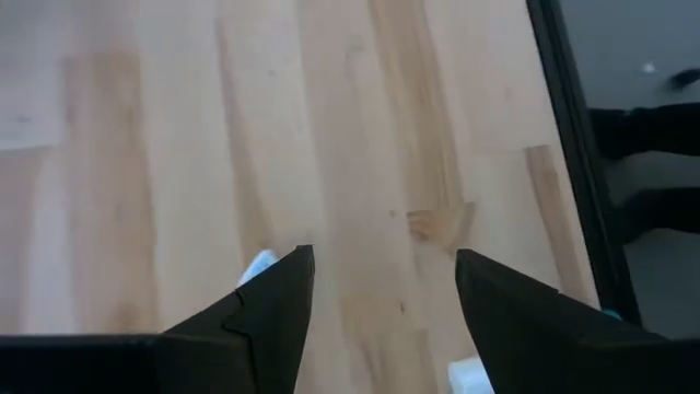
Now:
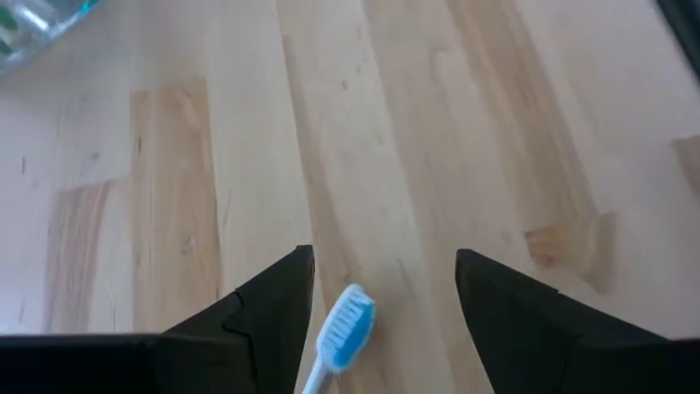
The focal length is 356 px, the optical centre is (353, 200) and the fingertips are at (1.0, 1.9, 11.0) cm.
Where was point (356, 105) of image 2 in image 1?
[280, 94]
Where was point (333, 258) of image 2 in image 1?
[252, 227]
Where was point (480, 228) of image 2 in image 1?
[372, 207]
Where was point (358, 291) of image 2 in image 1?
[269, 256]
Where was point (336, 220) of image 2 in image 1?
[256, 196]
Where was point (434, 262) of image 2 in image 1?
[334, 234]
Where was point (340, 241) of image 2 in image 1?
[260, 214]
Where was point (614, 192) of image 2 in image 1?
[479, 185]
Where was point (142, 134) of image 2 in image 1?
[74, 103]
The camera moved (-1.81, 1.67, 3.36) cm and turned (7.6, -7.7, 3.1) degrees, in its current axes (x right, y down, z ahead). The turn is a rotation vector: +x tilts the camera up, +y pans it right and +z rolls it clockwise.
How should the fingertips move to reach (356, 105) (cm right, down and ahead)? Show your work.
In image 1: (280, 94)
Lens distortion: small
With the camera's turn undone = (280, 94) rotated by (-7.6, 7.7, -3.1) degrees = (326, 148)
Shift in y = 148 - 105 = 43 px
Pixels from centre = 148 - 200 = -52 px
Depth = (focal length × move down - pixels from centre × move ahead) / shift = (356 × 1.67 - (-52) × 3.36) / 43 = (594.52 - (-174.72)) / 43 = 769.24 / 43 = 17.9 cm
Right of the camera = (x - centre x) × depth / focal length = (356 - 353) × 17.9 / 356 = 0.2 cm
Down from the camera = (y - centre y) × depth / focal length = (105 - 200) × 17.9 / 356 = -4.8 cm
Offset = (right, down, depth) - fingertips = (0.2, -4.8, 17.9) - (1.0, 1.9, 11.0) = (-0.8, -6.7, 6.9) cm
If I closed now, would that point be between the fingertips? no
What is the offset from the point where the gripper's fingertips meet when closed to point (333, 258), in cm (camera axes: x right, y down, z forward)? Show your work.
In image 1: (252, 227)
Lens distortion: small
With the camera's turn undone = (252, 227) rotated by (-7.6, 7.7, -3.1) degrees = (304, 278)
Shift in x = 304 - 333 = -29 px
Pixels from centre = 304 - 353 = -49 px
Depth = (focal length × move right - pixels from centre × move ahead) / shift = (356 × (-1.81) - (-49) × 3.36) / (-29) = (-644.36 - (-164.64)) / (-29) = -479.72 / (-29) = 16.5 cm
Right of the camera = (x - centre x) × depth / focal length = (333 - 353) × 16.5 / 356 = -0.9 cm
Down from the camera = (y - centre y) × depth / focal length = (258 - 200) × 16.5 / 356 = 2.7 cm
Offset = (right, down, depth) - fingertips = (-0.9, 2.7, 16.5) - (1.0, 1.9, 11.0) = (-1.9, 0.8, 5.5) cm
If I closed now, would that point be between the fingertips? no
